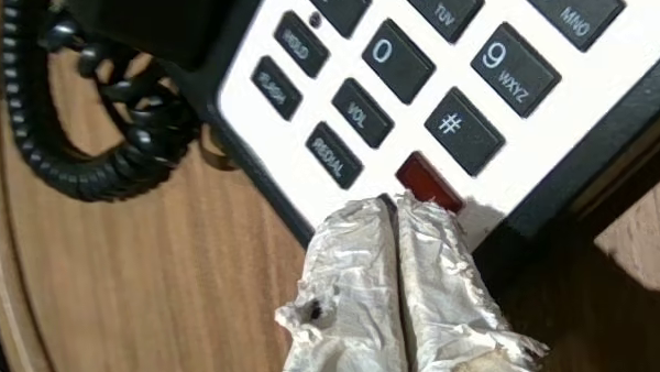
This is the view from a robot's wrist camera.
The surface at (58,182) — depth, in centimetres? 25.7
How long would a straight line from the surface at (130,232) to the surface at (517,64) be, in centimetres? 17.3
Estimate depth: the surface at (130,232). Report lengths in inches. 10.2
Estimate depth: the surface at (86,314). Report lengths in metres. 0.276
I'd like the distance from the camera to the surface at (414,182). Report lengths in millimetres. 146
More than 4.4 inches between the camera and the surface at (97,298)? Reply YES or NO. YES
